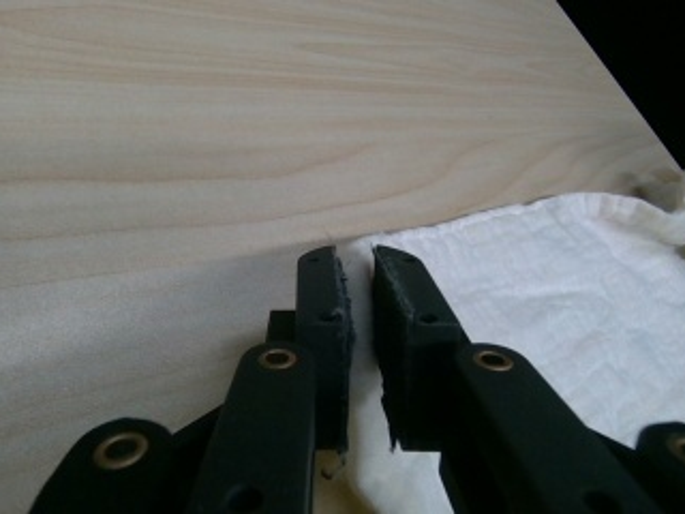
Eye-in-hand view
[request] What is the depth separation between the spot at (405, 290) and the spot at (373, 56), the farther of the two?
[reply] The spot at (373, 56) sits 11.9 centimetres further back.
[request] Under 40 centimetres from the camera, the towel at (591, 290)? (Y/N)
[reply] Y
[request] What is the depth value of the spot at (82, 283)?
[reply] Depth: 10.1 centimetres.
[request] what is distance of the spot at (429, 26) to the camera
[reply] 25.4 centimetres, roughly.
[request] nearer the camera? the spot at (463, 52) or the spot at (598, 264)
[reply] I'd say the spot at (598, 264).
[request] At what distance from the camera does the spot at (613, 363) appear?
[reply] That's 18.9 centimetres.
[request] What's the spatial distance between the towel at (591, 290) and the spot at (82, 283)?
[reply] Just about 19.7 centimetres.
